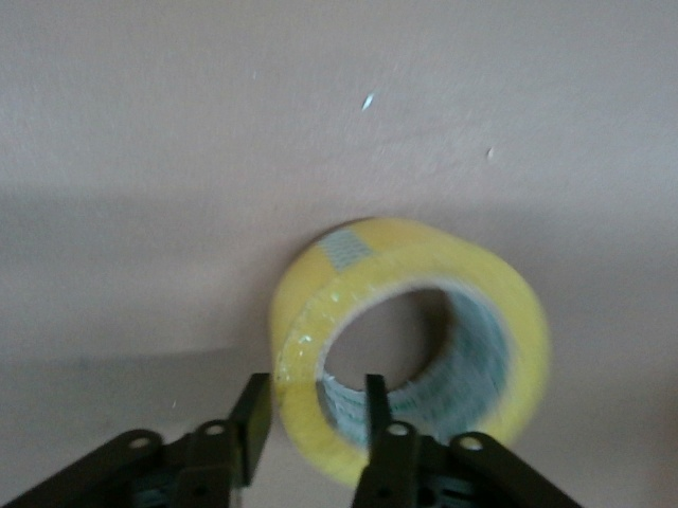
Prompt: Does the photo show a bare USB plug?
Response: No.

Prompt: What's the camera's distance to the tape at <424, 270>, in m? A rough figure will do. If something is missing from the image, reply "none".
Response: About 0.14 m.

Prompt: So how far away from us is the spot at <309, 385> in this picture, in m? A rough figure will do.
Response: About 0.14 m.

